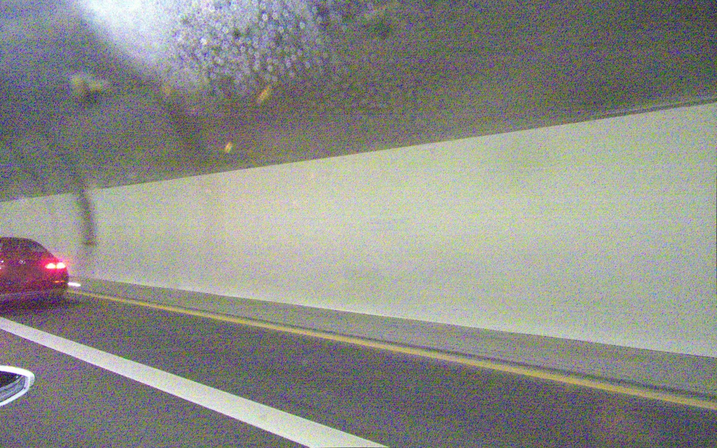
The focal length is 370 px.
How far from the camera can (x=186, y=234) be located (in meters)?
10.4

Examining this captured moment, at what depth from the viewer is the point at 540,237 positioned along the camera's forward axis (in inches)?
221

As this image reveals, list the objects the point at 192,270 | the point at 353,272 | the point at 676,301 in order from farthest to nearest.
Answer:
the point at 192,270
the point at 353,272
the point at 676,301

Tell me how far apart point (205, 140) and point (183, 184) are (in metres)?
1.82

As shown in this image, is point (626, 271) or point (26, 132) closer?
point (626, 271)

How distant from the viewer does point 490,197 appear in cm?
598

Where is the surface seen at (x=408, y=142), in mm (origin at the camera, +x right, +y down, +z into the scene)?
(872, -1498, 6456)

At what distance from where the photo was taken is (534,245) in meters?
5.65

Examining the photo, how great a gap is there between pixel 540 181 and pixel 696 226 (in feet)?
6.26

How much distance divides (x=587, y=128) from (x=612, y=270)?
75.7 inches

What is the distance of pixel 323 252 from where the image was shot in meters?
7.77

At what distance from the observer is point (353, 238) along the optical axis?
7.39 metres

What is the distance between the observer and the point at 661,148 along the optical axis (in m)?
4.76

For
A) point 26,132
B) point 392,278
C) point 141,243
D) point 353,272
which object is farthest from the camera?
point 26,132

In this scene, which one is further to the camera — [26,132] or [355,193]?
[26,132]

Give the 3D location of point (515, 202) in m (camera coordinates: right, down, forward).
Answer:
(2.48, -0.44, 5.80)

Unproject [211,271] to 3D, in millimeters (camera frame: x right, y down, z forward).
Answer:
(-3860, 1014, 9584)

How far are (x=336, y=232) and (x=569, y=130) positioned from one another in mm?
4419

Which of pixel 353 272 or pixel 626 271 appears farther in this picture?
pixel 353 272

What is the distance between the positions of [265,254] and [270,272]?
46cm

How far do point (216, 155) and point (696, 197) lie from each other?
9.07 m

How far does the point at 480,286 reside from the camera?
5.96 metres

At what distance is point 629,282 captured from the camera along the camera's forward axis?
196 inches
